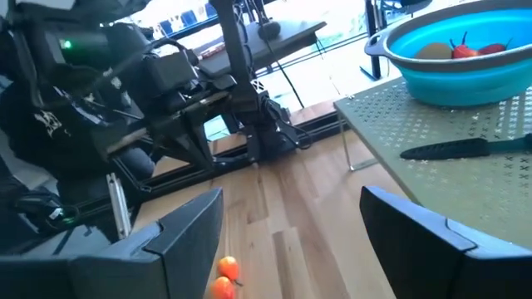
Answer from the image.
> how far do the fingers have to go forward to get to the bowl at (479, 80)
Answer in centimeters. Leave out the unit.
19.5
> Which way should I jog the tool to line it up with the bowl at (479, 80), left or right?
right
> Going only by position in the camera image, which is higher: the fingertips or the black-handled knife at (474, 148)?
The black-handled knife at (474, 148)
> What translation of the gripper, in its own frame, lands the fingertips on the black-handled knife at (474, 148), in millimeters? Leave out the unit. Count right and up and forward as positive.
196, -39, 159
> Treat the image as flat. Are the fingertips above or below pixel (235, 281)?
Above
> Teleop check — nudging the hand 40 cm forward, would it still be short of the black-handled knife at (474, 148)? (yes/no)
No
